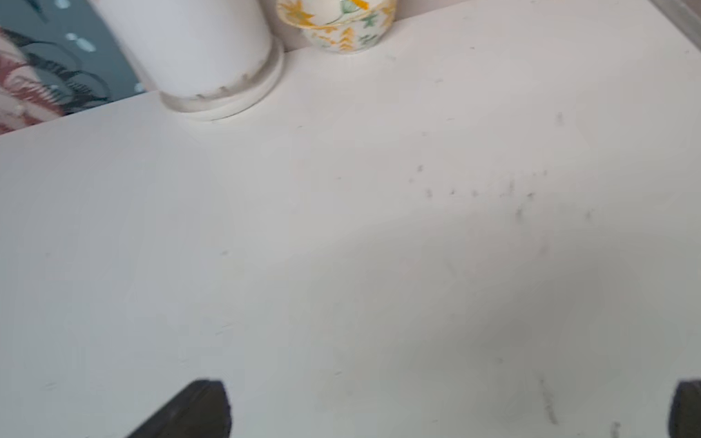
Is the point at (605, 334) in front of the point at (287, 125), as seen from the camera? yes
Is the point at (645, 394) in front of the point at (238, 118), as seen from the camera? yes
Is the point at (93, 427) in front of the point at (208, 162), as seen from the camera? yes
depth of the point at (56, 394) 0.339 meters
